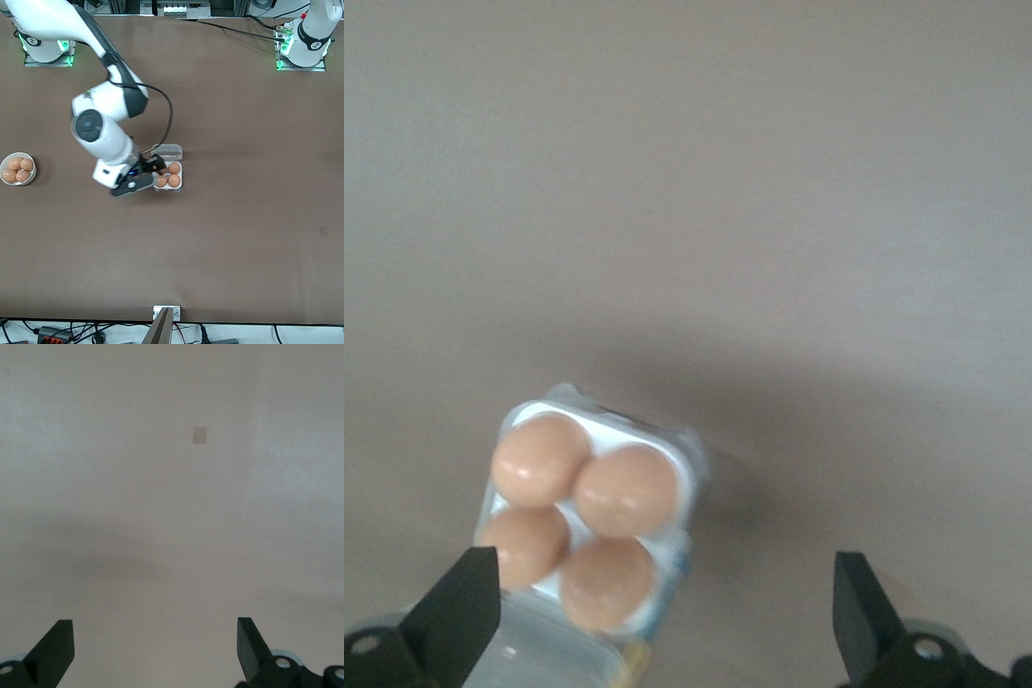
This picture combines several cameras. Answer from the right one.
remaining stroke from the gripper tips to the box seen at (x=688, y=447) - 12.1 cm
